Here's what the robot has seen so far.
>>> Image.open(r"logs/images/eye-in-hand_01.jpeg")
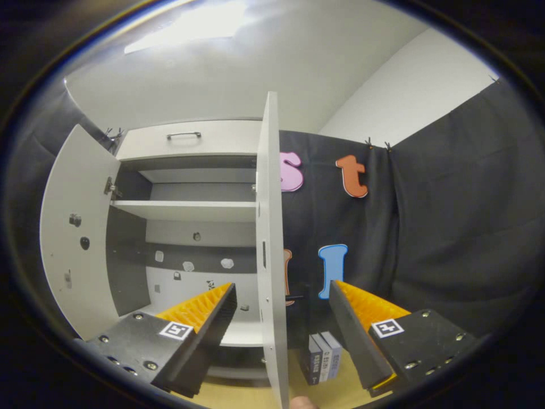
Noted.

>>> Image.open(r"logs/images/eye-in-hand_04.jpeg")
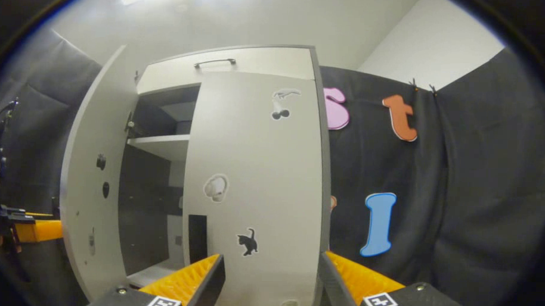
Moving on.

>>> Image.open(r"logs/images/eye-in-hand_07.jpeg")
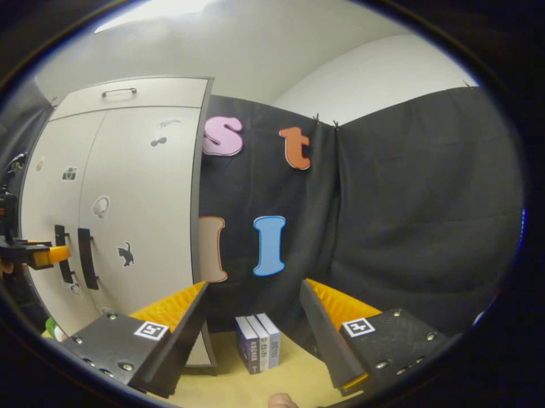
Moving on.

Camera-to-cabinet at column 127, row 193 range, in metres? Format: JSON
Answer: {"estimate_m": 0.302}
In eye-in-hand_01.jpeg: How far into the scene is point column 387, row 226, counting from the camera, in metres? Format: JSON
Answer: {"estimate_m": 0.797}
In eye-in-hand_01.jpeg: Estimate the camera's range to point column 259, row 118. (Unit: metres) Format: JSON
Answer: {"estimate_m": 0.591}
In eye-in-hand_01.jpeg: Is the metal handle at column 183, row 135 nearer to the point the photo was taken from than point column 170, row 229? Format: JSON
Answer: {"estimate": true}
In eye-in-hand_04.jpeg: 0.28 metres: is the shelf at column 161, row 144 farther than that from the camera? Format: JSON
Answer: {"estimate": true}
